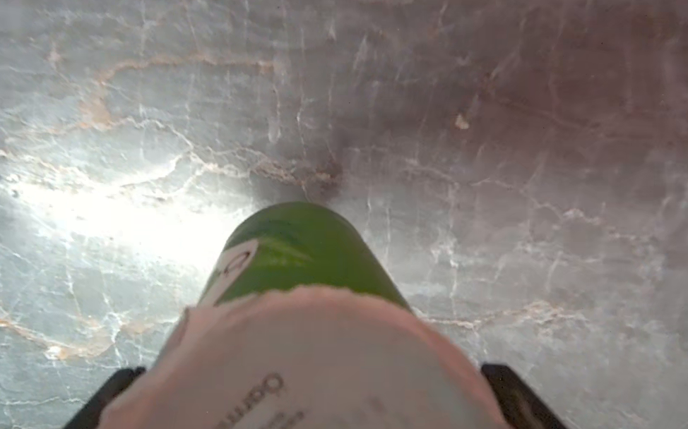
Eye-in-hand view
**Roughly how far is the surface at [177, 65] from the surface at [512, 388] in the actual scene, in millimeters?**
Approximately 139 mm.

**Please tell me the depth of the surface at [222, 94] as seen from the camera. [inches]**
I'd estimate 6.7 in.

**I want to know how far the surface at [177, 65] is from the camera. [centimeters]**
Close to 16.4 cm.

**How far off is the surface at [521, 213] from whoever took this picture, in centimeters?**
Its depth is about 20.0 cm.

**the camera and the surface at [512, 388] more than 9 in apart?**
no

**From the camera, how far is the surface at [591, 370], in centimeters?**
Somewhere near 22.8 cm.

